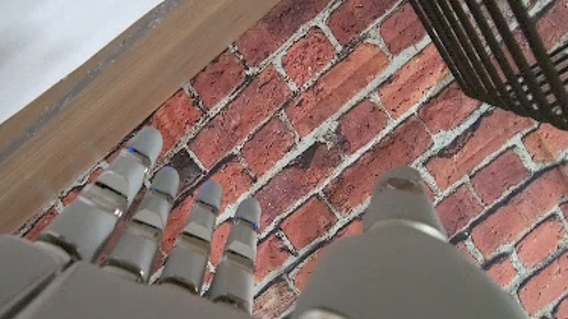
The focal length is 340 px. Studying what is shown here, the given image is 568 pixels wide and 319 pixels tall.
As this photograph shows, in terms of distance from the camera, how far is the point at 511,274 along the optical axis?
0.646 m

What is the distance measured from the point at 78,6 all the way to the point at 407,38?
0.524m

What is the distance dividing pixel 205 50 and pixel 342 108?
242 millimetres

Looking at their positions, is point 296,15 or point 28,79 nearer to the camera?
point 28,79

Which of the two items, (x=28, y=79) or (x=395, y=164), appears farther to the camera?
(x=395, y=164)

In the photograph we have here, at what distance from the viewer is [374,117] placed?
1.990 feet

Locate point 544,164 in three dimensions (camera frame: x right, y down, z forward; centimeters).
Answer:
(41.4, 1.5, 64.5)

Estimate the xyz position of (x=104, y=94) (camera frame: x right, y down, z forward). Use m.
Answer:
(-0.186, -0.062, 0.333)

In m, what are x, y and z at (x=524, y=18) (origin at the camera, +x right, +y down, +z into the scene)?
(0.081, -0.044, 0.143)

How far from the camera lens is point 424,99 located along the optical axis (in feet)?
2.023

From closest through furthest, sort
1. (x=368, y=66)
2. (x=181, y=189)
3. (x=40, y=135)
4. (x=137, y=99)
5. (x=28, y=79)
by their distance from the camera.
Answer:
(x=28, y=79)
(x=40, y=135)
(x=137, y=99)
(x=181, y=189)
(x=368, y=66)

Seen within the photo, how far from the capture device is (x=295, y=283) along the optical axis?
23.47 inches

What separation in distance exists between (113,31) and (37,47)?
6.6 cm

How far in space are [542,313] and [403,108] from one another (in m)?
0.417

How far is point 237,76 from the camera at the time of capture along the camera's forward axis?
1.837ft

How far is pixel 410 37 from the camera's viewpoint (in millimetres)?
611

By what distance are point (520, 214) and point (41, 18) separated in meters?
0.717

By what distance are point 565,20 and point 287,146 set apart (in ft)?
1.546

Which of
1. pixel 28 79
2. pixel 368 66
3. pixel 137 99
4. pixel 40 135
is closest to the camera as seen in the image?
pixel 28 79

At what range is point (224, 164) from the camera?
22.15 inches

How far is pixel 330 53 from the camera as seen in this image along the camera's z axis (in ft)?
1.943

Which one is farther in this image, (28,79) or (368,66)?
(368,66)

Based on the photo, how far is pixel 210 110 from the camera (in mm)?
553
